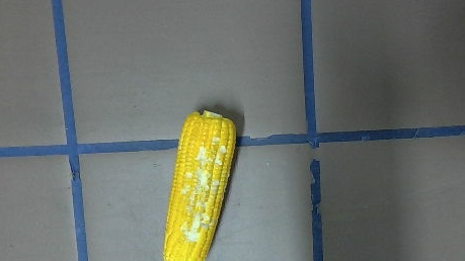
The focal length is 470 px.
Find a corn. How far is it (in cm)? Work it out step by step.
Pixel: (206, 143)
Edge pixels: (169, 200), (220, 209)
Size in pixels = √((220 − 169)² + (209 − 200)²) = 52 px
Real size ≈ 4.8 cm
Distance from the camera = focal length × real size / size in pixels = 470 × 4.8 / 52 = 43.4 cm
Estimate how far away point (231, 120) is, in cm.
43.9
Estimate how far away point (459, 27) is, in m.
0.46
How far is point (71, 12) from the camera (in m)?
0.45
